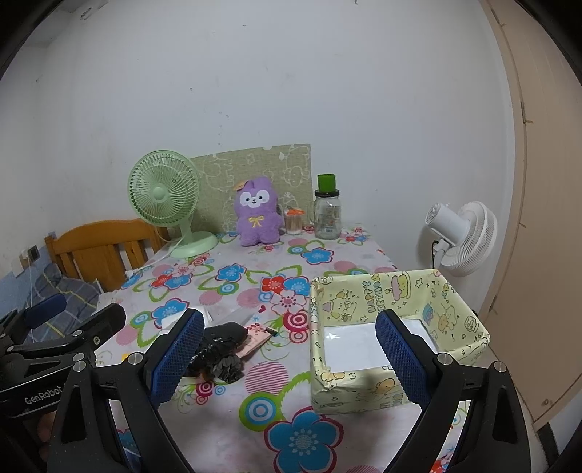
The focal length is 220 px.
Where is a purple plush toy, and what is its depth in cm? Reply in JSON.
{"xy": [259, 222], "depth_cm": 64.9}
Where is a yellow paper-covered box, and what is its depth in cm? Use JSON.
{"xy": [421, 294], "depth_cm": 29.9}
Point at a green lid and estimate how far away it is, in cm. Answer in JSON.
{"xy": [326, 181], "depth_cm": 60.4}
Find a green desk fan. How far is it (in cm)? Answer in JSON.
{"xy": [162, 184], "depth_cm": 49.8}
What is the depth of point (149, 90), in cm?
55.3
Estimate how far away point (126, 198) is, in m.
0.72
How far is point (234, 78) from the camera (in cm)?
57.5
